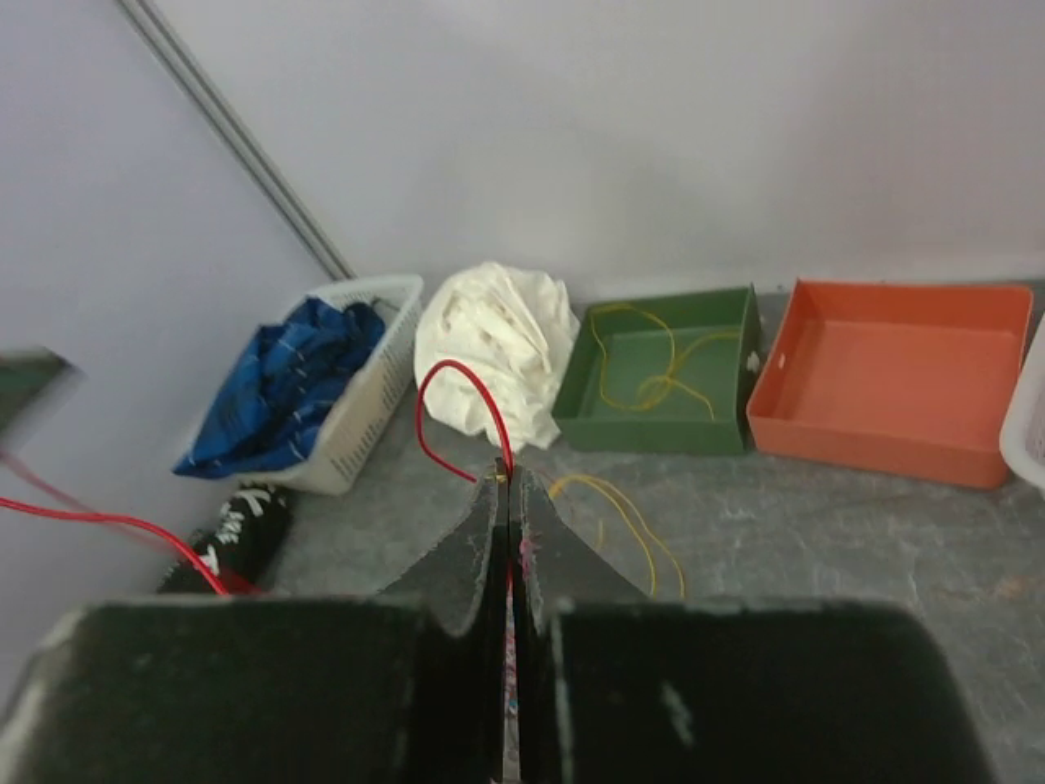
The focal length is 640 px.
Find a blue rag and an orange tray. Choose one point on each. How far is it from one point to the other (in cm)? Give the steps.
Blue rag: pixel (299, 363), depth ≈ 74.9 cm
Orange tray: pixel (890, 379), depth ≈ 61.1 cm
Gap in the image plane ≈ 61.7 cm
Depth gap = 74.9 − 61.1 = 13.8 cm
Distance = √(gap in the image plane² + depth gap²) = √(61.7² + 13.8²) = 63.2 cm
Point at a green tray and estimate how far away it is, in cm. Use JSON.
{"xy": [673, 423], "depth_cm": 61.6}
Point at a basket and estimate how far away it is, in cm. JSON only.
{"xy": [356, 420], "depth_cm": 81.2}
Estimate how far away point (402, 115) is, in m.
0.784
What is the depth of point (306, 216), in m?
1.002
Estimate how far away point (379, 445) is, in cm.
86.3
